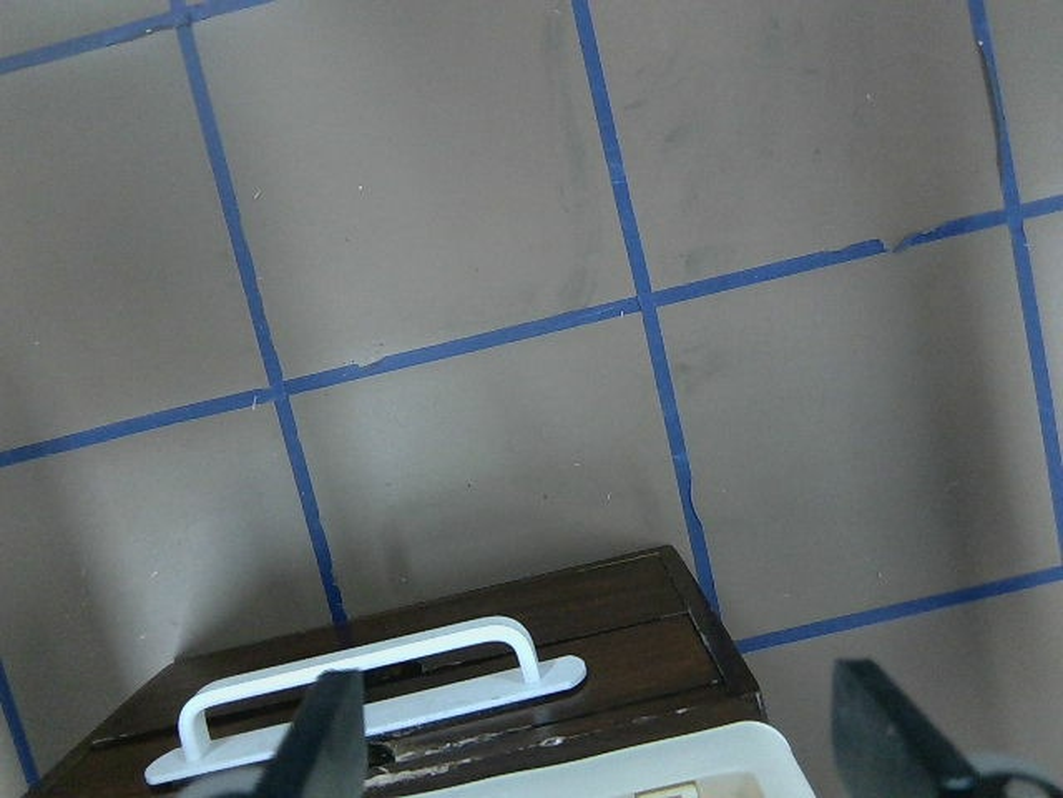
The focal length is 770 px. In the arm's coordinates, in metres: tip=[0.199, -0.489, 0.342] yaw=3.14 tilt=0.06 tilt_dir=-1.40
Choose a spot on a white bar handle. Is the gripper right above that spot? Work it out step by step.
White bar handle: pixel (485, 630)
Spot straight below the gripper: (561, 462)
Gap right in the image: about -0.038 m
Gap up in the image: about -0.056 m
Image right, in the arm's axes = (cos(yaw), sin(yaw)) = (cos(3.14), sin(3.14)) = (-1.000, 0.002)
Image up, in the arm's axes = (-sin(yaw), cos(yaw)) = (-0.002, -1.000)
Move = gap right * image right + gap up * image up = -0.038 * (-1.000, 0.002) + (-0.056) * (-0.002, -1.000) = (0.038, 0.056) m
New position = tip + move = (0.199, -0.489) + (0.038, 0.056) = (0.237, -0.433) m
Distance to move = sqrt(0.038^2 + 0.056^2) = 0.068 m
Lined up (within 0.02 m)? 0.068 >= 0.02, so no
